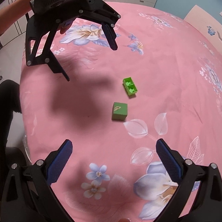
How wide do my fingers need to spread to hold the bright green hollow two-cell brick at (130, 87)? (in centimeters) roughly 2.7 cm
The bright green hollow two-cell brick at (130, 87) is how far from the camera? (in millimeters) roughly 256 mm
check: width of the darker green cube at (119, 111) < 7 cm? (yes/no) yes
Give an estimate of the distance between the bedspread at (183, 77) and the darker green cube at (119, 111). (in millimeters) roughly 305 mm
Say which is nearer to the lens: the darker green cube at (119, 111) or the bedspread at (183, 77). the darker green cube
